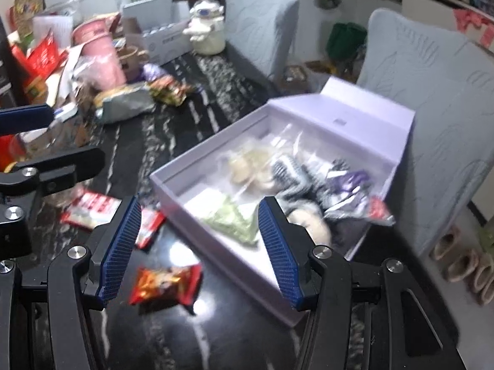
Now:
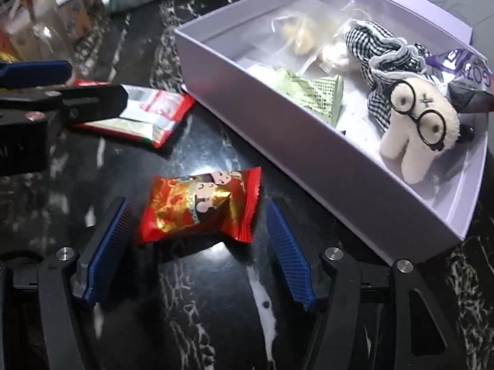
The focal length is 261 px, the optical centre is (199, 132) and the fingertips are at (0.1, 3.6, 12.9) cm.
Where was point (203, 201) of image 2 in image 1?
[165, 283]
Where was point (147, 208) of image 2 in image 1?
[135, 285]
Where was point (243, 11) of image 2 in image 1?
[200, 151]
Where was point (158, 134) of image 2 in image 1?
[141, 239]
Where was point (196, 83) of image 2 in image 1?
[165, 207]
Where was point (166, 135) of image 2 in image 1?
[146, 240]
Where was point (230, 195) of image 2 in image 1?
[179, 280]
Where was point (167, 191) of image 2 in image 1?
[146, 277]
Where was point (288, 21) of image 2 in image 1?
[230, 159]
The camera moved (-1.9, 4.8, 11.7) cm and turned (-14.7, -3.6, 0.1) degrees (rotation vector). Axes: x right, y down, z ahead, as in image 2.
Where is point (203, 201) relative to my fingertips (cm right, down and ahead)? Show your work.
In image 1: (165, 283)
Lens distortion: too large to triangulate
Depth ≈ 12.3 cm
Right of the camera = (x − centre x) × depth / focal length = (203 − 199) × 12.3 / 261 = 0.2 cm
Down from the camera = (y − centre y) × depth / focal length = (201 − 132) × 12.3 / 261 = 3.3 cm
Offset = (right, down, depth) − fingertips = (0.2, 3.3, 12.3) − (0.1, 3.6, 12.9) = (0.1, -0.3, -0.6) cm
If I closed now, would that point be between the fingertips? yes
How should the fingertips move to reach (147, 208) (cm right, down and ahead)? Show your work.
In image 1: (135, 285)
Lens distortion: too large to triangulate
Depth ≈ 13.4 cm
Right of the camera ≈ -2.8 cm
Down from the camera ≈ 4.1 cm
Offset = (right, down, depth) − fingertips = (-2.8, 4.1, 13.4) − (0.1, 3.6, 12.9) = (-2.9, 0.5, 0.5) cm
If I closed now, would that point be between the fingertips? maybe
